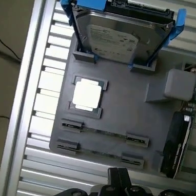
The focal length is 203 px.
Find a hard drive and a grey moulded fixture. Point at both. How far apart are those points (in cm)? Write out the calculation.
Hard drive: at (122, 37), depth: about 23.1 cm
Grey moulded fixture: at (128, 120), depth: about 34.0 cm
Difference across the image: about 9.9 cm
Depth difference = 34.0 - 23.1 = 10.9 cm
Total distance = sqrt(difference across the image^2 + depth difference^2) = sqrt(9.9^2 + 10.9^2) = 14.7 cm
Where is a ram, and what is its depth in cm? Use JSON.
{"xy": [102, 133], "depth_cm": 34.1}
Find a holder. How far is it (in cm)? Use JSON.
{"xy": [128, 109], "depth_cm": 34.0}
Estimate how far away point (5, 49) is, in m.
1.201
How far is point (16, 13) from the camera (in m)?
1.193
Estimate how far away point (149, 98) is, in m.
0.314
